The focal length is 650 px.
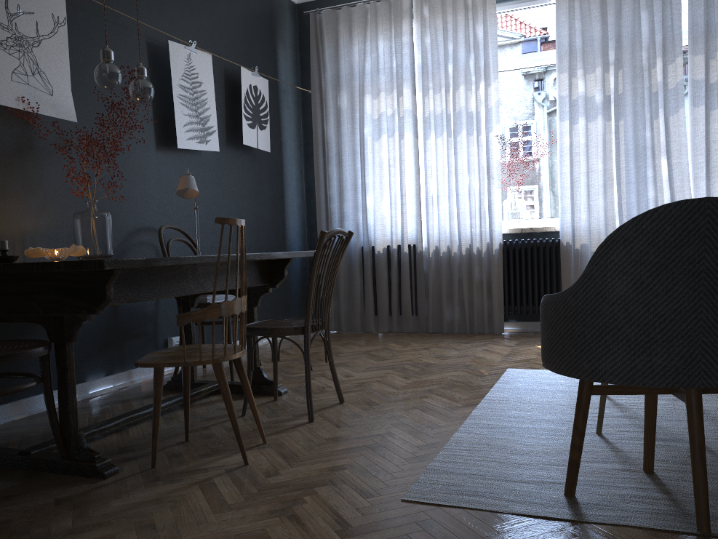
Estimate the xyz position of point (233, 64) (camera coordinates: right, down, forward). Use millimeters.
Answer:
(-941, -1533, 4849)

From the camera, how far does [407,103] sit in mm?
5368

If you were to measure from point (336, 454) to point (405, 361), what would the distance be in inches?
73.2

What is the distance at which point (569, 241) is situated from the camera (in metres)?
4.91

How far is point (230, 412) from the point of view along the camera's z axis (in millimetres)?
2195

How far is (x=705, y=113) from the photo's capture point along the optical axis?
4.51m

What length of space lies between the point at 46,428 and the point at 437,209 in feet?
11.2

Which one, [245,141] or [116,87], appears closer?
[116,87]

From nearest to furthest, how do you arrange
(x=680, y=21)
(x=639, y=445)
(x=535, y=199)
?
1. (x=639, y=445)
2. (x=680, y=21)
3. (x=535, y=199)

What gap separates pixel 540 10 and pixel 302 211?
8.52 ft

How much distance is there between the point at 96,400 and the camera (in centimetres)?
330

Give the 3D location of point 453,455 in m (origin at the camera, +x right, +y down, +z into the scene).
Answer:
(0.32, 0.64, 2.20)

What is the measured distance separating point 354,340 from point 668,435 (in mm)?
3023

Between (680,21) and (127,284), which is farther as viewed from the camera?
(680,21)

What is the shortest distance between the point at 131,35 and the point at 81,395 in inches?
82.5

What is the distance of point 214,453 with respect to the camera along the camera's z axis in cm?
234

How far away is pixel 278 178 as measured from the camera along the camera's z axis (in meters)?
5.46

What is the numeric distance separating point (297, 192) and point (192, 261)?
3593mm

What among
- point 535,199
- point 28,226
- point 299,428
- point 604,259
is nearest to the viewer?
point 604,259

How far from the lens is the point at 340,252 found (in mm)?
2920

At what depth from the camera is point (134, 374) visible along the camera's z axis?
3719mm

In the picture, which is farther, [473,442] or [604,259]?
[473,442]

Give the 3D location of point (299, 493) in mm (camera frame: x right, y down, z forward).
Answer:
(-179, 671, 1917)
